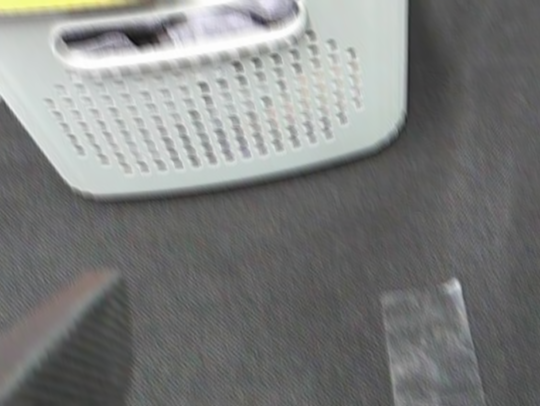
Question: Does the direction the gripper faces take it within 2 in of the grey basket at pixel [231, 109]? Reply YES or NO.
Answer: NO

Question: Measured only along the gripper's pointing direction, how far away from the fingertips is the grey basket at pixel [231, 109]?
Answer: Along the gripper's pointing direction, the grey basket at pixel [231, 109] lies ahead of the fingertips by 10.7 in.

